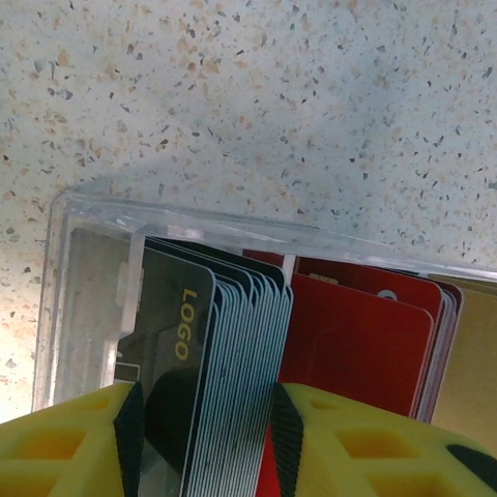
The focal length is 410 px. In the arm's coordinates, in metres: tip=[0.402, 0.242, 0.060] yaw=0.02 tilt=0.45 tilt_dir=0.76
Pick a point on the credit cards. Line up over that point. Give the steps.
Credit cards: pixel (231, 331)
Spot straight below the gripper: (207, 403)
Error right in the picture ≈ 0.002 m
Error up in the picture ≈ 0.020 m
Picture right, in the arm's axes = (cos(yaw), sin(yaw)) = (cos(0.02), sin(0.02)) = (1.000, 0.020)
Picture up, in the arm's axes = (-sin(yaw), cos(yaw)) = (-0.020, 1.000)
Move = error right × picture right + error up × picture up = 0.002 × (1.000, 0.020) + 0.020 × (-0.020, 1.000) = (0.002, 0.020) m
Goal = tip + move = (0.402, 0.242) + (0.002, 0.020) = (0.404, 0.262) m
Length of the move = √(0.002² + 0.020²) = 0.02010 m
Lined up before moving (within 0.02 m)? 0.02010 ≥ 0.02, so no
